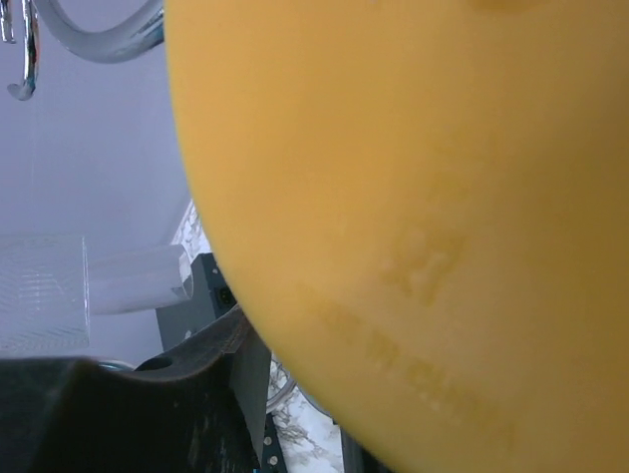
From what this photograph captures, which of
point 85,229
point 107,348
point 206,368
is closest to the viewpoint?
point 206,368

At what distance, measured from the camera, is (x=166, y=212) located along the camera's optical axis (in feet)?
2.433

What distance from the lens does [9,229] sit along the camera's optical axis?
623 millimetres

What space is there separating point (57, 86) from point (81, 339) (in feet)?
1.161

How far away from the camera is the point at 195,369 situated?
0.069 m

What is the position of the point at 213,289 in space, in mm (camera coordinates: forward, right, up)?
(559, -144, -76)

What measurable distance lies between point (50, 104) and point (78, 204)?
219 millimetres

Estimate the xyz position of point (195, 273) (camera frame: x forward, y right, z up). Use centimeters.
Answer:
(58.9, -17.9, -5.6)

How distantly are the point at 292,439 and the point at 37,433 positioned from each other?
0.515 m

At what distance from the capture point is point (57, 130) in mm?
489

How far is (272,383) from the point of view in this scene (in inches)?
20.50

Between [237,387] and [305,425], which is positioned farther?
[305,425]

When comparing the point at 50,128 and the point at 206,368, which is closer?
the point at 206,368

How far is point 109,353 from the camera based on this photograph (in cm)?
76.8

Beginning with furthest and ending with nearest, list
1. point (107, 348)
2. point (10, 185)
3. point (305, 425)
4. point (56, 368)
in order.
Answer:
1. point (107, 348)
2. point (10, 185)
3. point (305, 425)
4. point (56, 368)

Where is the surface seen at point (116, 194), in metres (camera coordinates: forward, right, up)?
(0.642, -0.327, 0.070)

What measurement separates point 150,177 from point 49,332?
1.530 feet

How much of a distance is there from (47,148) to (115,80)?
14.5 cm

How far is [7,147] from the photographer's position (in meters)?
0.484

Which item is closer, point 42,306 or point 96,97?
point 42,306

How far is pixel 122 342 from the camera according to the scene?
78.9cm

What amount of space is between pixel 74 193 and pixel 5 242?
45.6cm

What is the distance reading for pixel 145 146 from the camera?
568 millimetres
